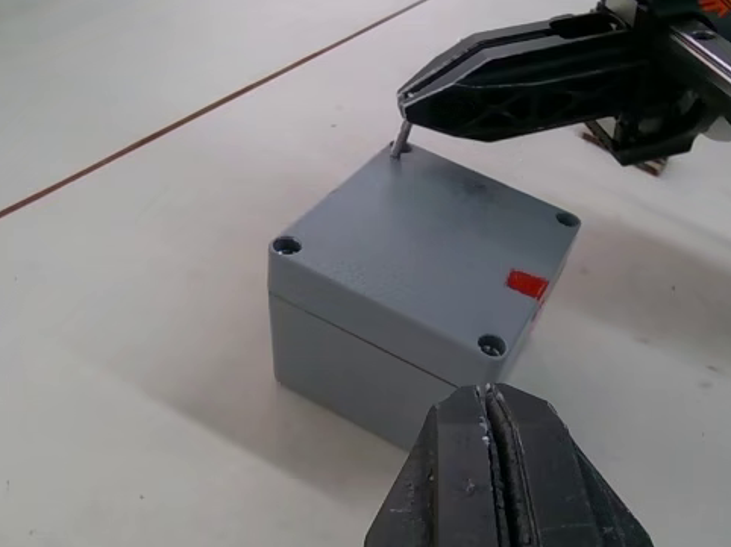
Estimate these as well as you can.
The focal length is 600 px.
[request] Ignore everything else; how wide is the lid in inches? A rough figure will do.
[reply] around 3 in
[request] Which one's nearer, the lid or the small metal screw?
[reply] the lid
[request] Between the lid and the small metal screw, how far is it in inches? A rough figure will do.
[reply] around 2 in
